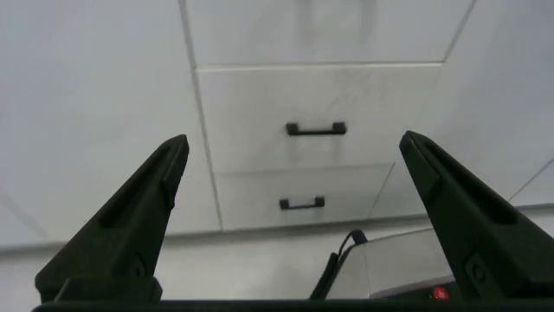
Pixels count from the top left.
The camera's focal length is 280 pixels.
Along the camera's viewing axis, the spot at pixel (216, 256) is 28.1 inches out.
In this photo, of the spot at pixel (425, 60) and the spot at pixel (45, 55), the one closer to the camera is the spot at pixel (45, 55).
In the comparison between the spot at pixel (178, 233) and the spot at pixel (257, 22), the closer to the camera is the spot at pixel (257, 22).
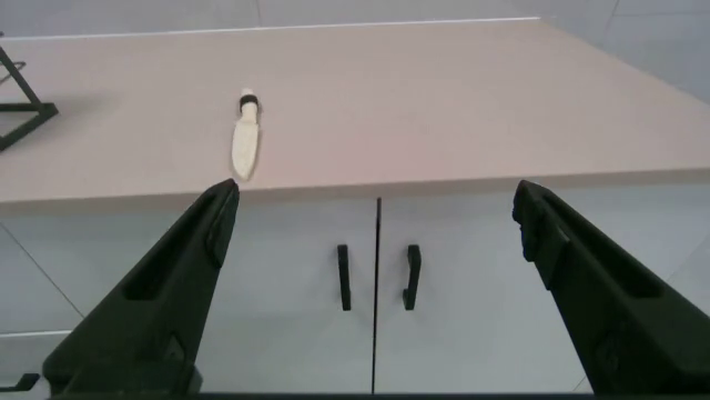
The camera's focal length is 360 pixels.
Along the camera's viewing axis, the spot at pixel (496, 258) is 16.2 inches out.
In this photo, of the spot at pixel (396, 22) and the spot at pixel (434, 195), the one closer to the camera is the spot at pixel (434, 195).
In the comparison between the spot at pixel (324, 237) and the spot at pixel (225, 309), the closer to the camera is the spot at pixel (324, 237).
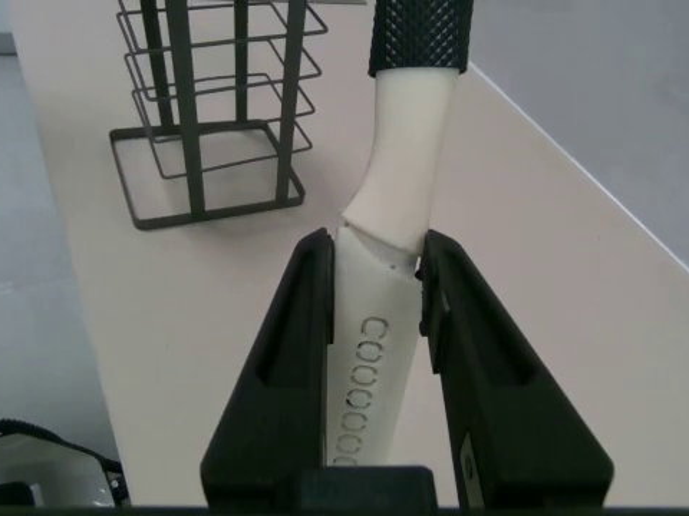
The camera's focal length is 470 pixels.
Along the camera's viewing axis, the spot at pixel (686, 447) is 14.4 inches out.
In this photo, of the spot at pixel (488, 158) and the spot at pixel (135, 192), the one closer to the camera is the spot at pixel (135, 192).
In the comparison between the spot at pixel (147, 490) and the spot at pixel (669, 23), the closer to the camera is the spot at pixel (147, 490).
